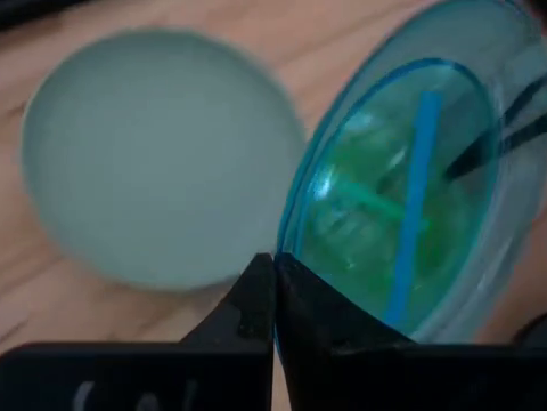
The pale mint plate @ x=149, y=171 lies at roughly 0.274 m from the camera.
Seen from the camera, pixel x=341, y=48 lies at a depth of 0.376 m.
The distance from pixel x=206, y=215 to the pale mint plate @ x=149, y=171 is 0.055 m.
In camera coordinates, pixel x=438, y=238 has a depth of 0.159 m.
The distance separating pixel x=178, y=160 and pixel x=115, y=57 is roughly 0.091 m.
